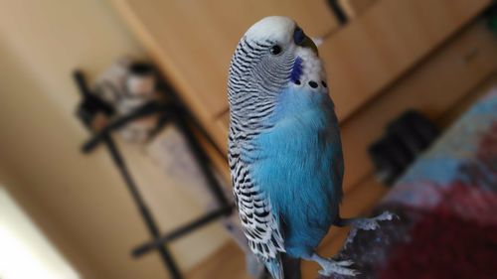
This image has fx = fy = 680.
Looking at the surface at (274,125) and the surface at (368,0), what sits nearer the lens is the surface at (274,125).
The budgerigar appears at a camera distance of 328 mm.
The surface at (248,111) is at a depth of 321 mm.
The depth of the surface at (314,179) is 330 mm.
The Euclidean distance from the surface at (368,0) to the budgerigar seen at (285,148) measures 178 mm.
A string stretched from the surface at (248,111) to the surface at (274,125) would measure 14 mm.
